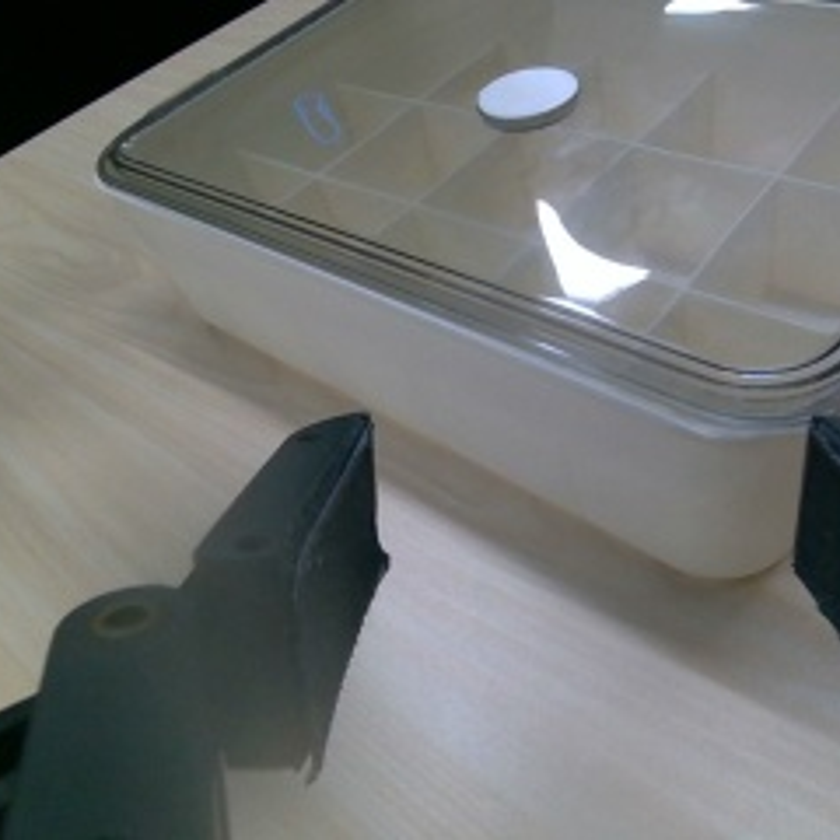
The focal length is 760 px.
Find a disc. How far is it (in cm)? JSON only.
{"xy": [530, 96], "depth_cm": 25.7}
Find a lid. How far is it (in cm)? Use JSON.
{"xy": [603, 173], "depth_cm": 27.3}
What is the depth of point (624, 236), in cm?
30.1
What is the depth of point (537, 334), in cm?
17.6
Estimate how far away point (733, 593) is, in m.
0.21
